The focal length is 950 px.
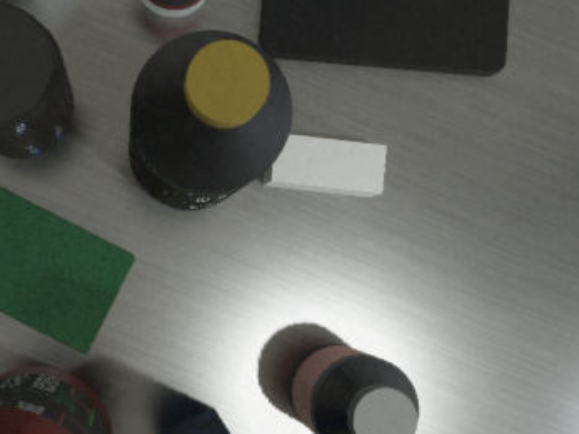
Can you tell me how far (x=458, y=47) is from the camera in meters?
0.567

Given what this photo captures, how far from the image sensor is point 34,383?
1.478 feet

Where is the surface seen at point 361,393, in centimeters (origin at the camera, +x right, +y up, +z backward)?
(3.3, -8.3, -45.1)

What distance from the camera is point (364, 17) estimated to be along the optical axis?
1.831 ft

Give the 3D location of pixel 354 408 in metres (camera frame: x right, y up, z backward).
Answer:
(0.029, -0.088, -0.445)

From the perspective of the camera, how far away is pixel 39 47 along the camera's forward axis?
41.9 cm

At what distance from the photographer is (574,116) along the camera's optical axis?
586mm

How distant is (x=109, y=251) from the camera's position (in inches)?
20.06

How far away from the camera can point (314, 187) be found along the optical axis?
1.758 ft

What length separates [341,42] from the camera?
1.821 ft

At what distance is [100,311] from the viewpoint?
19.96 inches
